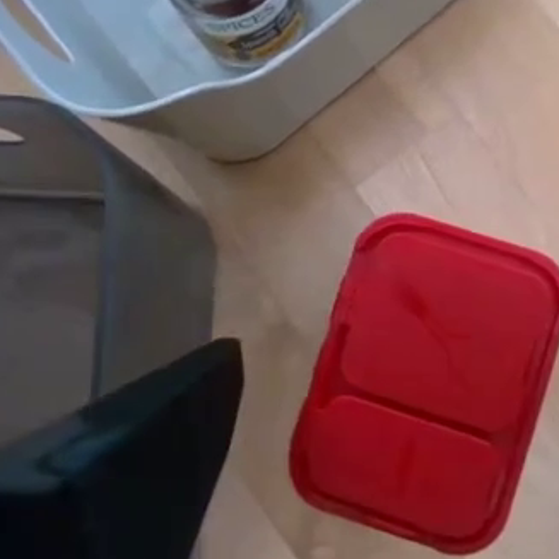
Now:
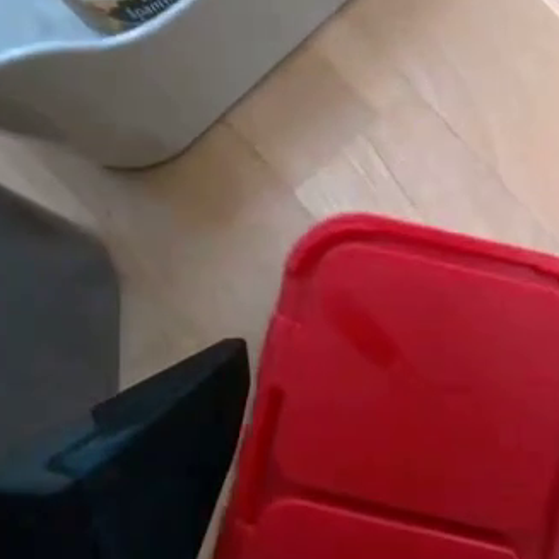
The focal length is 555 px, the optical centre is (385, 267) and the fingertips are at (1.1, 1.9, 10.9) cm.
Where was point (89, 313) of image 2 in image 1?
[197, 272]
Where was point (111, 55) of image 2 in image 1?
[241, 89]
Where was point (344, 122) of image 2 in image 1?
[399, 133]
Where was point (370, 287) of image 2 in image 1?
[408, 264]
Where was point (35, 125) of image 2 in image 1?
[165, 128]
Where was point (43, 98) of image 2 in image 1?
[187, 117]
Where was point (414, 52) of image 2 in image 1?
[460, 80]
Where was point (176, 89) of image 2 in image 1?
[276, 108]
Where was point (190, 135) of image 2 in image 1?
[278, 140]
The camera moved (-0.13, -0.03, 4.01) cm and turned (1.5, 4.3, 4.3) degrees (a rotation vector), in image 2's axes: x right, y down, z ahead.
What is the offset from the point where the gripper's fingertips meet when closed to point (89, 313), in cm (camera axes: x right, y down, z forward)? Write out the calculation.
Same point in image 1: (197, 272)
Lens distortion: small
With the camera's turn undone = (197, 272) rotated by (-1.5, -4.3, -4.3) degrees = (151, 303)
Parallax in x = 151 - 89 = 62 px
Pixels from centre = 151 - 385 = -234 px
Depth = (focal length · move right - pixels from centre · move ahead) / parallax = (555 · (-0.13) - (-234) · 4.01) / 62 = (-72.15 - (-938.34)) / 62 = 866.19 / 62 = 14.0 cm
Right of the camera = (x - centre x) · depth / focal length = (89 - 385) · 14.0 / 555 = -7.5 cm
Down from the camera = (y - centre y) · depth / focal length = (313 - 267) · 14.0 / 555 = 1.2 cm
From the fingertips = (right, down, depth) - fingertips = (-7.5, 1.2, 14.0) - (1.1, 1.9, 10.9) = (-8.6, -0.7, 3.1) cm
If I closed now, would that point be between the fingertips? no
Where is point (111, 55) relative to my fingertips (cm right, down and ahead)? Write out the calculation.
Same point in image 1: (241, 89)
Lens distortion: small
With the camera's turn undone = (241, 89) rotated by (-1.5, -4.3, -4.3) degrees = (184, 114)
Parallax in x = 184 - 111 = 73 px
Pixels from centre = 184 - 385 = -201 px
Depth = (focal length · move right - pixels from centre · move ahead) / parallax = (555 · (-0.13) - (-201) · 4.01) / 73 = (-72.15 - (-806.01)) / 73 = 733.86 / 73 = 10.1 cm
Right of the camera = (x - centre x) · depth / focal length = (111 - 385) · 10.1 / 555 = -5.0 cm
Down from the camera = (y - centre y) · depth / focal length = (55 - 267) · 10.1 / 555 = -3.9 cm
From the fingertips = (right, down, depth) - fingertips = (-5.0, -3.9, 10.1) - (1.1, 1.9, 10.9) = (-6.1, -5.8, -0.8) cm
If I closed now, would that point be between the fingertips? no
